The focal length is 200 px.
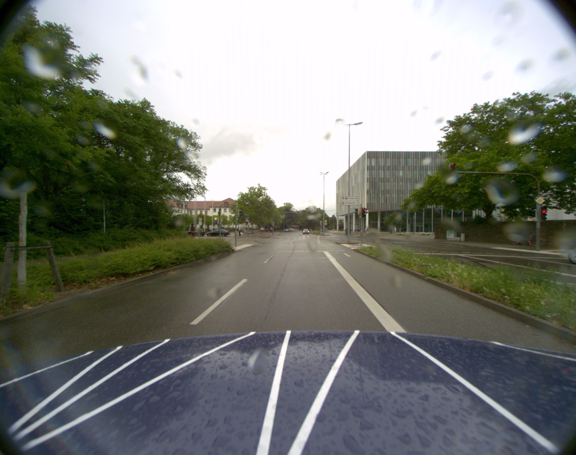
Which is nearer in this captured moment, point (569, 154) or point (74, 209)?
point (74, 209)

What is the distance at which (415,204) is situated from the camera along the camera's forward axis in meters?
25.9

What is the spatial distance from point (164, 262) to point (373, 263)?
863 cm

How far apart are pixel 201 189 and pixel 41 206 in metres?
19.8

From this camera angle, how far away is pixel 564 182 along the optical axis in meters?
17.8

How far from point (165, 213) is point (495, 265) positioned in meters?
21.3

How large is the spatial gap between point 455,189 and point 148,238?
2818 centimetres

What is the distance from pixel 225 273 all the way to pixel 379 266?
6.23m

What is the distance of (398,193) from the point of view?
227 feet

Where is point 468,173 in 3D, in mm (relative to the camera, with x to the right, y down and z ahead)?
(17155, -5412, 19377)

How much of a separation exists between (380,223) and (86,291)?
81917 millimetres

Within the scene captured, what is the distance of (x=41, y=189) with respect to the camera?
1314 centimetres

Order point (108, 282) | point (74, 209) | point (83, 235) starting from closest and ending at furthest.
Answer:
1. point (108, 282)
2. point (83, 235)
3. point (74, 209)

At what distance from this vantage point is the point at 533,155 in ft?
56.1

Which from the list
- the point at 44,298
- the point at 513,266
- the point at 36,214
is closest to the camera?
the point at 44,298

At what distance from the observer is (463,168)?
65.3ft

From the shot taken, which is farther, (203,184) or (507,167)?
(203,184)

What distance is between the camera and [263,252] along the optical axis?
1465 centimetres

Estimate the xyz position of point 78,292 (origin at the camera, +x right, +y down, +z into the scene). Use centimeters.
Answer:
(-514, 154, 493)

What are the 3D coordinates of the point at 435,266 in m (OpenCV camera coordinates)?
(5.11, 1.27, 7.06)

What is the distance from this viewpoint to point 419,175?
68695mm

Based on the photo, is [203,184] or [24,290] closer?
[24,290]

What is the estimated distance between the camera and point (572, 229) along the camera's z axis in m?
16.1
